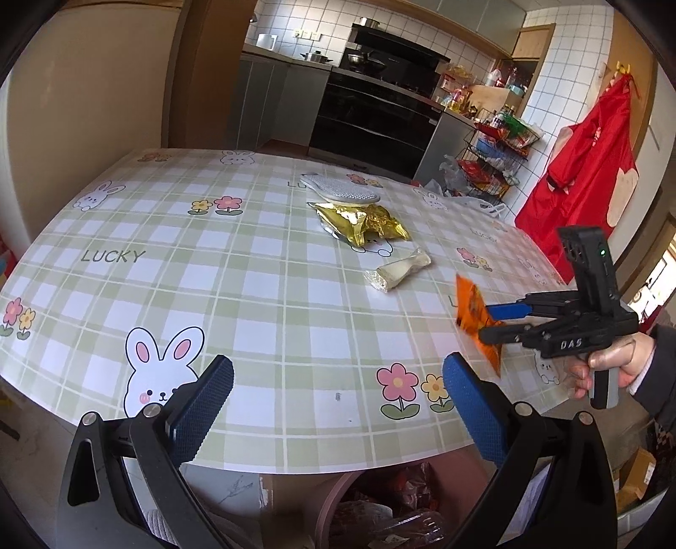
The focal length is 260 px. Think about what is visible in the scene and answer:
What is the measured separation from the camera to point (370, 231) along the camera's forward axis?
1.250 ft

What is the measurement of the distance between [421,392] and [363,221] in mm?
231

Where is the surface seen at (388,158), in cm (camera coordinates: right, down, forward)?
(42.3, -99.9, 192.8)

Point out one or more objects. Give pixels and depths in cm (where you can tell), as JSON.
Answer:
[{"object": "table", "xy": [254, 296], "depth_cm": 23.9}, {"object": "clear wrapper", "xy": [399, 273]}]

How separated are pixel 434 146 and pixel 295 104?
113.6 centimetres

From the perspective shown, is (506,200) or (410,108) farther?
(410,108)

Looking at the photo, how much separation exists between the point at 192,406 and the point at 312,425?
0.123m

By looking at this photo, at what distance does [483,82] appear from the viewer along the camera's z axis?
1575mm

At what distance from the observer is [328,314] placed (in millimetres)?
249

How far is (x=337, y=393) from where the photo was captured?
0.194 metres

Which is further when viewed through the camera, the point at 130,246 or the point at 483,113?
the point at 483,113

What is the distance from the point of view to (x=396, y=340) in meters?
0.249

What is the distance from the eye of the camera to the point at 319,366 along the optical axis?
0.207 meters

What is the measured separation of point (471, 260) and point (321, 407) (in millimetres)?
377

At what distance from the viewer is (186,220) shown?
11.37 inches

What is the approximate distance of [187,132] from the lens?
23.04 inches

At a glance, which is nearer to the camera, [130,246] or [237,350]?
[237,350]

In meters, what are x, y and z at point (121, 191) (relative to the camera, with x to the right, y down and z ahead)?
(-0.345, -0.143, 0.293)
